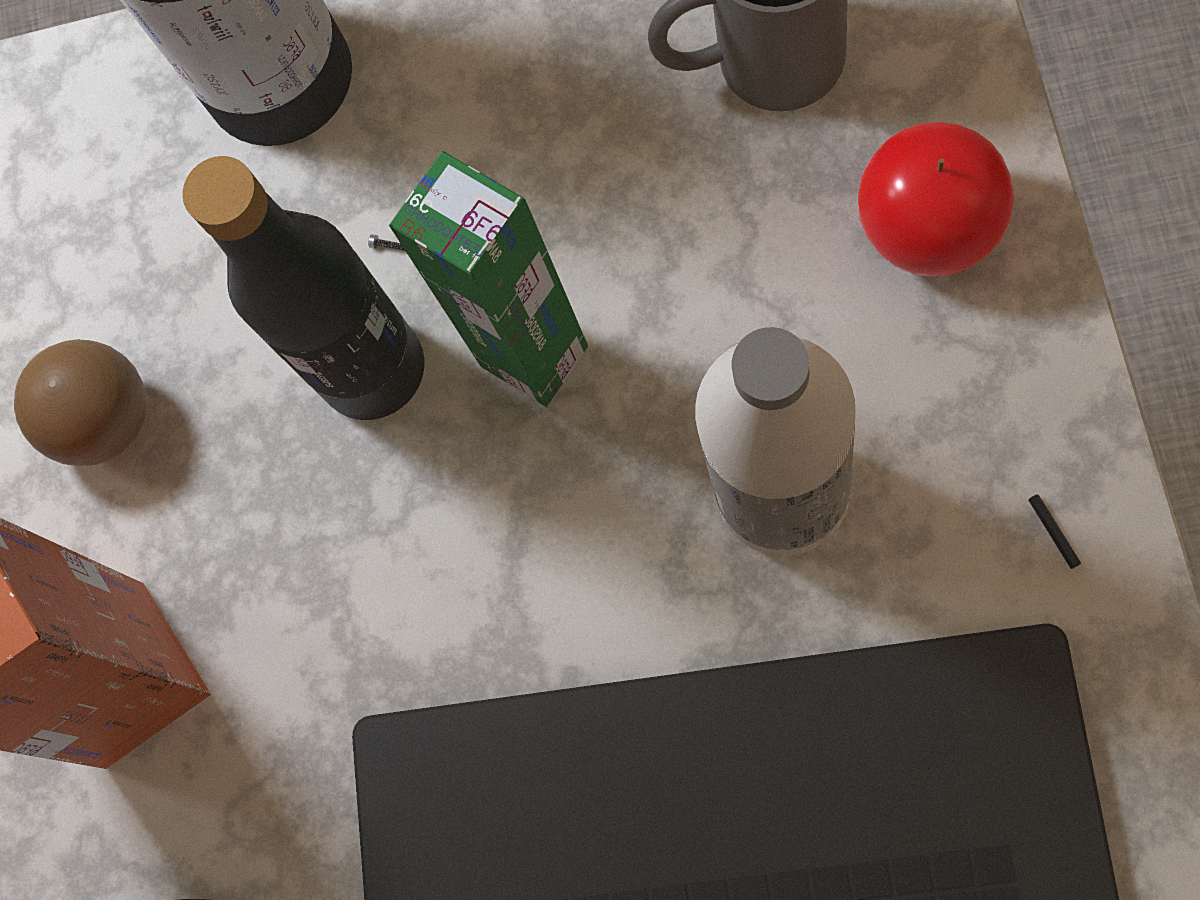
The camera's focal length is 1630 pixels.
How far is it from the box located at (x=492, y=276) over to the bolt located at (x=382, y=243)? Reply in plain English. -> The straight-line distance between the box located at (x=492, y=276) and the bolt located at (x=382, y=243) is 21.2 centimeters.
Depth order question: does the box located at (x=492, y=276) come after the ball located at (x=80, y=402) going away from the camera? (yes/no) -> No.
How far off is the point at (x=739, y=52) from whoever took this picture? Reply in plain English. -> The point at (x=739, y=52) is at a depth of 84.1 centimeters.
Compare the depth of the point at (x=41, y=719) and the point at (x=197, y=657). Which is farther? Reply in plain English. -> Of the point at (x=41, y=719) and the point at (x=197, y=657), the one farther from the camera is the point at (x=197, y=657).
Along the viewing direction, how far away is the bolt located at (x=382, y=243)? Reply in plain English. -> The camera sees the bolt located at (x=382, y=243) at a depth of 89.3 centimeters.
Tell me the distance from the viewpoint to the point at (x=501, y=326). Reply in plain English. -> The point at (x=501, y=326) appears at a camera distance of 73.9 centimeters.
